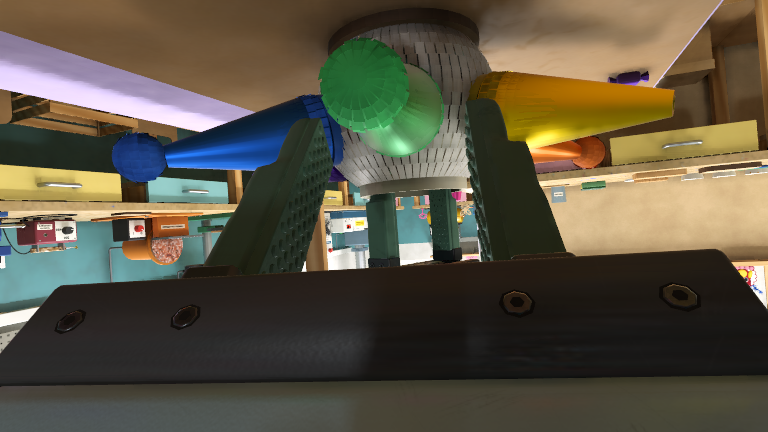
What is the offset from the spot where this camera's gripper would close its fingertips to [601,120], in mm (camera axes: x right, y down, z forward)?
(128, -29, 109)

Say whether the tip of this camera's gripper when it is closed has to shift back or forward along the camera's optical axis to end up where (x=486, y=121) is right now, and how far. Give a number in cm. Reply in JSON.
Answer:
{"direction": "back", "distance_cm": 2.5}

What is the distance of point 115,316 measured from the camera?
0.069m

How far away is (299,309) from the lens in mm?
65

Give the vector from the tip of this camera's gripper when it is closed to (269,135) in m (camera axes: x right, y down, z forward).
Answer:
(-0.084, -0.027, 0.147)

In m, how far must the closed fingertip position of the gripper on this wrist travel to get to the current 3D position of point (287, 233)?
0.060

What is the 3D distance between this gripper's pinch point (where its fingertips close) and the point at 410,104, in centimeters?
6.4

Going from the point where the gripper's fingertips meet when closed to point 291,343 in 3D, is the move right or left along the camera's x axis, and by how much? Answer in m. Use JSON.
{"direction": "left", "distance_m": 0.017}

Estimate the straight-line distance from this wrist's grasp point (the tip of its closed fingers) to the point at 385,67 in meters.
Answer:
0.024

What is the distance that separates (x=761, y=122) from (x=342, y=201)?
2.349 meters

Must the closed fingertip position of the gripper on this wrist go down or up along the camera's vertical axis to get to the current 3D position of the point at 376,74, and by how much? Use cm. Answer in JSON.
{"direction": "up", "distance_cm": 2.1}

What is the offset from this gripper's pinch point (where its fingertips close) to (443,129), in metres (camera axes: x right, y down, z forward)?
(0.037, -0.031, 0.144)

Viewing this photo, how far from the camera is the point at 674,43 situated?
409 mm

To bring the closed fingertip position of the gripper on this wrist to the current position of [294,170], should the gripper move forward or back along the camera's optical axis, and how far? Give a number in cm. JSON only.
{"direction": "back", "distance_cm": 2.8}

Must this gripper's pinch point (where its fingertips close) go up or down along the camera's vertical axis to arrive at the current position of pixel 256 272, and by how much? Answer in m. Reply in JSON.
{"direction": "down", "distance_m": 0.041}

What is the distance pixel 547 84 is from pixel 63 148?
2.348 metres

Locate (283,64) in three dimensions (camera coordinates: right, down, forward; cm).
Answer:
(-9.2, -13.8, 38.8)

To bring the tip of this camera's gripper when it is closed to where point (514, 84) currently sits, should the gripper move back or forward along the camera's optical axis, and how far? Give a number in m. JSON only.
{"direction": "forward", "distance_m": 0.131}

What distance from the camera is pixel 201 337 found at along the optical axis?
63 millimetres

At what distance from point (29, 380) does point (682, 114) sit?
2.444m
